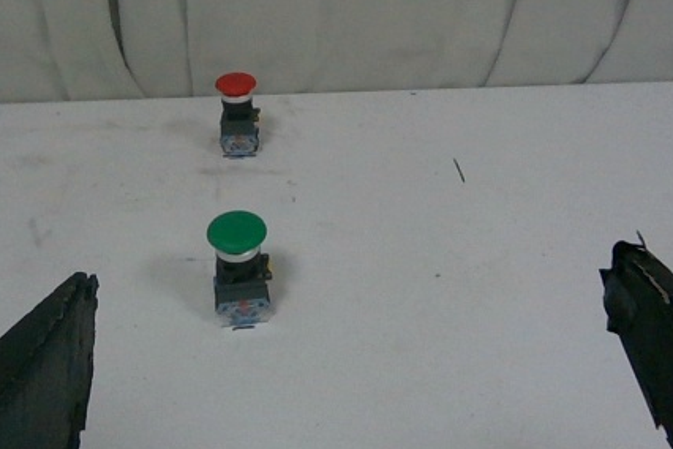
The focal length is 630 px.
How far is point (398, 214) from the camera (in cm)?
53.8
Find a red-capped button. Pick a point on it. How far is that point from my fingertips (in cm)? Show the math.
Where the fingertips would meet: pixel (327, 275), depth ≈ 10.0 cm
Red-capped button: pixel (236, 86), depth ≈ 58.8 cm
Ahead = object depth − fingertip depth = 58.8 − 10.0 = 48.8 cm
Right of the fingertips ≈ -4.7 cm
Down from the fingertips ≈ -6.7 cm
Straight-line distance = √(ahead² + right² + down²) = √(48.8² + (-4.7)² + (-6.7)²) = 49.5 cm
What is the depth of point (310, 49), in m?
0.691
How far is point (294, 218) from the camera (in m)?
0.535
